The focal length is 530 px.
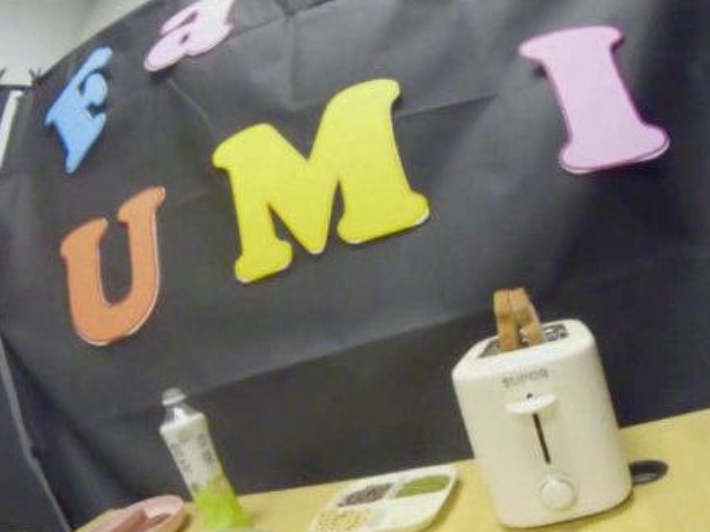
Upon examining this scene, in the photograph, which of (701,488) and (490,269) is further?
(490,269)

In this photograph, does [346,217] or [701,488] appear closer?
[701,488]

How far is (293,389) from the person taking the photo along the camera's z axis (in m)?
0.818

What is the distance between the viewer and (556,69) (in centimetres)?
72.1

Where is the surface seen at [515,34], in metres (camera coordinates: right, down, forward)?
(0.203, -0.443, 0.753)

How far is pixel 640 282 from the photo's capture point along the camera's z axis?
2.110 ft

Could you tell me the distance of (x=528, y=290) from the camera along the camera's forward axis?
70.0 cm

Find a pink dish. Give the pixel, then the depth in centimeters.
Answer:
[135, 521], 71.5 centimeters

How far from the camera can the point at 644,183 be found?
65.8cm

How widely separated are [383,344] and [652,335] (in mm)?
388

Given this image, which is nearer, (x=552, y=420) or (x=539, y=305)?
(x=552, y=420)

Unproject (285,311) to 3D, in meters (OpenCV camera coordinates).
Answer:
(-0.111, 0.076, 0.835)

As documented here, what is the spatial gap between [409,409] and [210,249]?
1.532 feet

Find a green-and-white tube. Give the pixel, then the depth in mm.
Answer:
(194, 459), 591 mm

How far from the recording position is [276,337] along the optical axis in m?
0.837

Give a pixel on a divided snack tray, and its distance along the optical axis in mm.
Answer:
(386,503), 521 mm

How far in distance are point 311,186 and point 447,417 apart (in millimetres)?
463

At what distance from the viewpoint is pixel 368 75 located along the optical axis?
0.831m

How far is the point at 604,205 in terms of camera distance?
674 millimetres

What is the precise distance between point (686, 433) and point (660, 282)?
25.8 cm

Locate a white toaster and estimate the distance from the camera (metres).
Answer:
(543, 431), 0.354 metres
